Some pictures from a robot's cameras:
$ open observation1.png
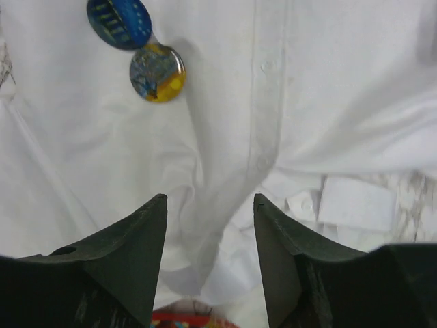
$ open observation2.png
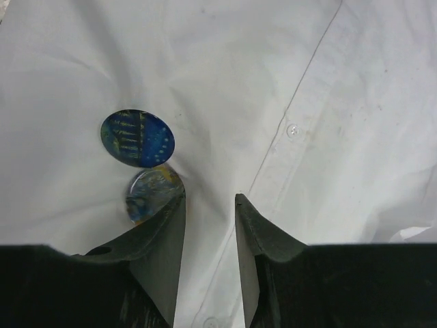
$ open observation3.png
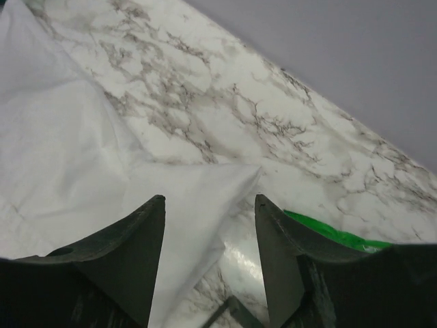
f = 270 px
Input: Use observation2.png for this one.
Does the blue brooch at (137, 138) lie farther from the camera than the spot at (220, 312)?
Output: no
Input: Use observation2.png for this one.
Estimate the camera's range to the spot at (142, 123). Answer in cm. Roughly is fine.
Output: 17
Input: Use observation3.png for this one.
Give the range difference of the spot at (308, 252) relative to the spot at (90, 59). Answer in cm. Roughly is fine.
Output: -40
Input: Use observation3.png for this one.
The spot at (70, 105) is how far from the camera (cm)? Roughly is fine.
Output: 44
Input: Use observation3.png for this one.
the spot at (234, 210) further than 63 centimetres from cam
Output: no
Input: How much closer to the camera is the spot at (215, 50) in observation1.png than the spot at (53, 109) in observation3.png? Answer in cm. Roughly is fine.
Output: 22
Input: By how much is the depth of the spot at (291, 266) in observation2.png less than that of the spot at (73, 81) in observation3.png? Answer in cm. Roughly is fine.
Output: 42
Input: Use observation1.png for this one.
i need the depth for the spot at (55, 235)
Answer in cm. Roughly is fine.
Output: 23
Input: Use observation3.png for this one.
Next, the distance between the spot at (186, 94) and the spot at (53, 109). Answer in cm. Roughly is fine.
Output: 22
